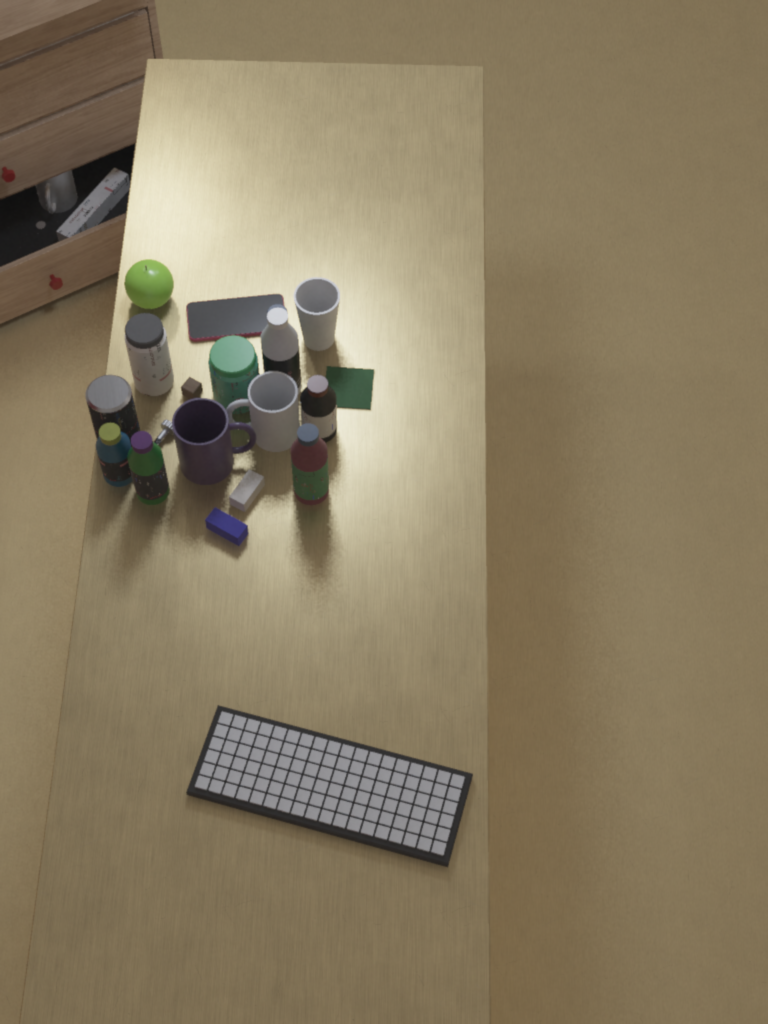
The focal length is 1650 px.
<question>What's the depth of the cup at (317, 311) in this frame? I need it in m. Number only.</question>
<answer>2.55</answer>
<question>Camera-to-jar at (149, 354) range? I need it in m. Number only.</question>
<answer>2.41</answer>
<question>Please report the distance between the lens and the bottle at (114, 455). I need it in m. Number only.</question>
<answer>2.36</answer>
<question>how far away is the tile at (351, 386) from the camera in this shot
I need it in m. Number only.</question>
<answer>2.52</answer>
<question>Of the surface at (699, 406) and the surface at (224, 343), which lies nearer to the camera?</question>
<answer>surface at (224, 343)</answer>
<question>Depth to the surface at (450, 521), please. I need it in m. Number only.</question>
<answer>2.41</answer>
